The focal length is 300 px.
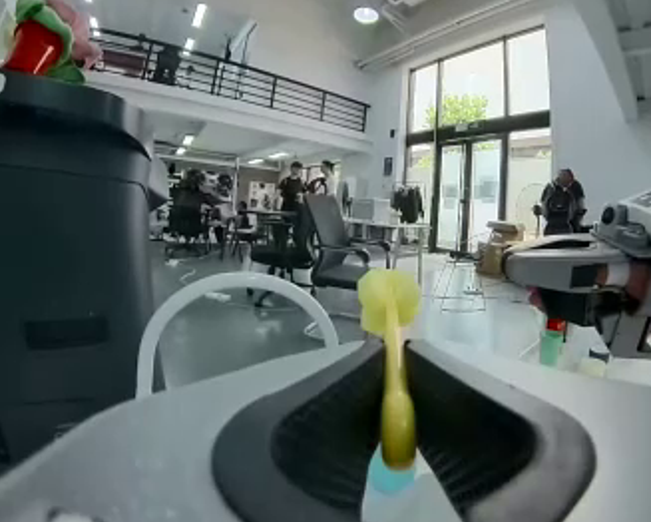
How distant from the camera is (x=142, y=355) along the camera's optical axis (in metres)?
0.28

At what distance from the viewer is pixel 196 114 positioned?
4671mm

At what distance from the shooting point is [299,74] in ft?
17.38

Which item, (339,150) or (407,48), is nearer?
(407,48)

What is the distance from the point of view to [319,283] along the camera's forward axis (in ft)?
6.52

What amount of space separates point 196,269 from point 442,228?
4.26m

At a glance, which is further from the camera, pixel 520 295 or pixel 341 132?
pixel 341 132

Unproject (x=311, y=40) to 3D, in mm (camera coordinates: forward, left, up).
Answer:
(5143, 457, 4402)

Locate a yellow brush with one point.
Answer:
(399,427)

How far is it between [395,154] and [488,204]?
2221 mm

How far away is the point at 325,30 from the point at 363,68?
1.21 metres

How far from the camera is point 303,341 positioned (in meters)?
2.04

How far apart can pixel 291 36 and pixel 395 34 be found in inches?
85.07

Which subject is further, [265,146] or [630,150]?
[265,146]

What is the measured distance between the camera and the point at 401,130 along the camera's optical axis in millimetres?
5693

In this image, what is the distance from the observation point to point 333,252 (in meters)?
2.02

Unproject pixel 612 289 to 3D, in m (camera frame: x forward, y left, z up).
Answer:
(0.179, -0.224, -0.036)

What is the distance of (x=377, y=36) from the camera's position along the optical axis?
5.38m
